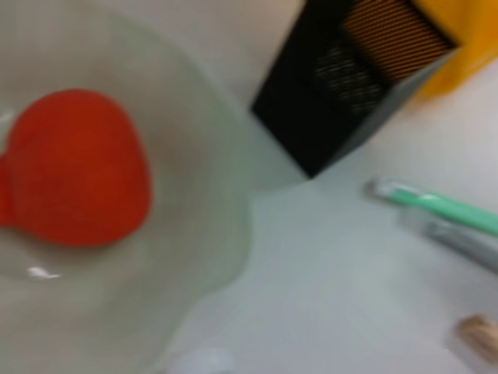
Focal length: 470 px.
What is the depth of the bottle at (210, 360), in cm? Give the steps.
Physical size ≈ 3.5 cm
Edges: (173, 360), (234, 360)
Size in the image = 234 - 173 = 61 px
Distance from the camera = focal length × physical size / size in the image = 470 × 3.5 / 61 = 27.0 cm
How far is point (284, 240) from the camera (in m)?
0.32
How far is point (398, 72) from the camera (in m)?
0.28
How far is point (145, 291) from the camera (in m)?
0.27
